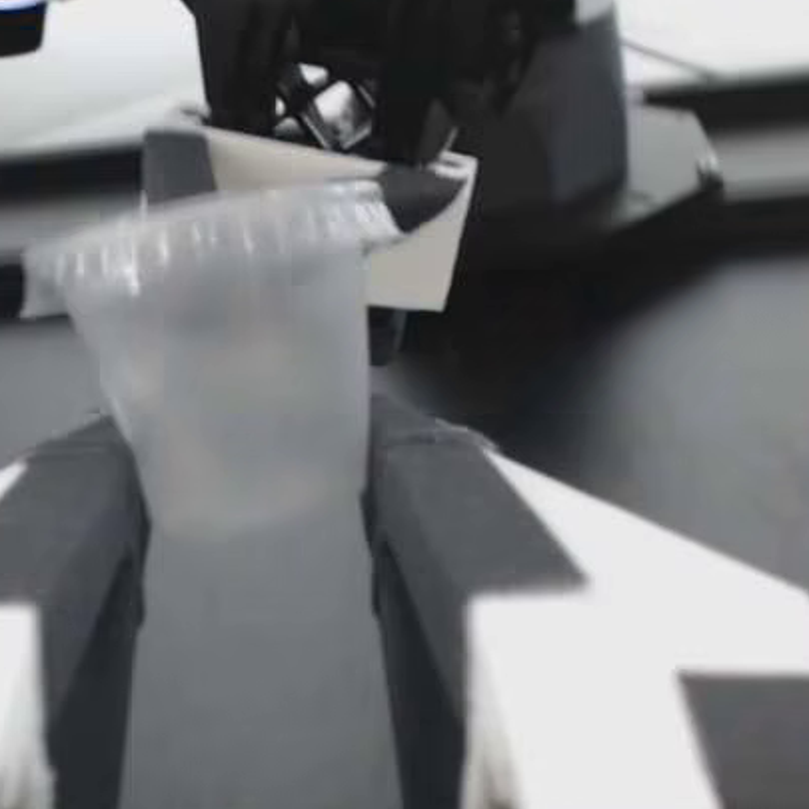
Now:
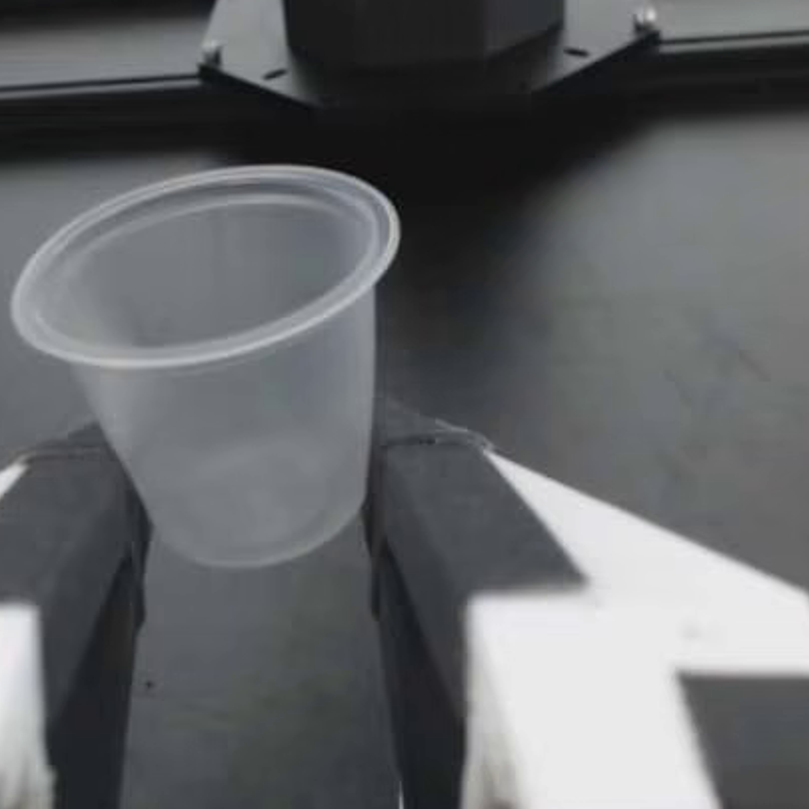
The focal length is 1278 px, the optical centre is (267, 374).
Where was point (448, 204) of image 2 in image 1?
[521, 344]
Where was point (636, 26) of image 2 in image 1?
[699, 173]
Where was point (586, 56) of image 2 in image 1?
[651, 201]
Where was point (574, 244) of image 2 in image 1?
[647, 378]
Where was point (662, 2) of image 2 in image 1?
[724, 151]
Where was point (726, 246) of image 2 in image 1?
[800, 377]
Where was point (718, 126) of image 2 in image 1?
[786, 265]
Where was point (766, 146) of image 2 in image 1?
out of view
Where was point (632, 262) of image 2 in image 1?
[706, 394]
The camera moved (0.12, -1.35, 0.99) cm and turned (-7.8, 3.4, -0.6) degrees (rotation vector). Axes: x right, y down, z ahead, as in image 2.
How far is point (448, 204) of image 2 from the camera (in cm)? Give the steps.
In image 1: (521, 344)
Lens distortion: small
Corrected for the turn = (521, 344) rotated by (7.8, -3.4, 0.6) degrees = (447, 172)
Shift in y = 172 - 204 = -32 px
Pixels from centre = 172 - 374 = -202 px
Depth = (focal length * move down - pixels from centre * move ahead) / shift = (1278 * (-1.35) - (-202) * 0.99) / (-32) = (-1725.3 - (-199.98)) / (-32) = -1525.32 / (-32) = 47.7 cm
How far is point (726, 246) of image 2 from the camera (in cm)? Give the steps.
In image 1: (800, 377)
Lens distortion: small
Corrected for the turn = (800, 377) rotated by (7.8, -3.4, 0.6) degrees = (718, 209)
Shift in y = 209 - 246 = -37 px
Pixels from centre = 209 - 374 = -165 px
Depth = (focal length * move down - pixels from centre * move ahead) / shift = (1278 * (-1.35) - (-165) * 0.99) / (-37) = (-1725.3 - (-163.35)) / (-37) = -1561.95 / (-37) = 42.2 cm
